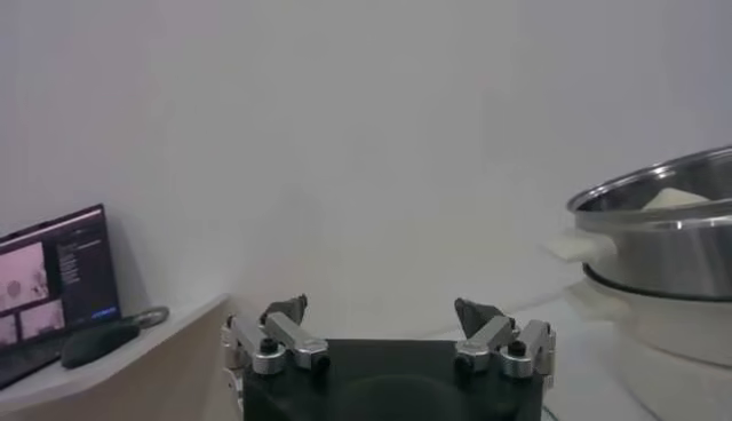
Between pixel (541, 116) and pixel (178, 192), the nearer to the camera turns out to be pixel (541, 116).
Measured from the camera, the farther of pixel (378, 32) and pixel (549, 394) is pixel (378, 32).
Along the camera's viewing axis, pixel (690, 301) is 0.274 meters out.
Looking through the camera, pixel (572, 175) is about 0.675 meters away.
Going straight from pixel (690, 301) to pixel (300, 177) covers 0.606 meters.
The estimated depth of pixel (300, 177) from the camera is 0.737 meters.
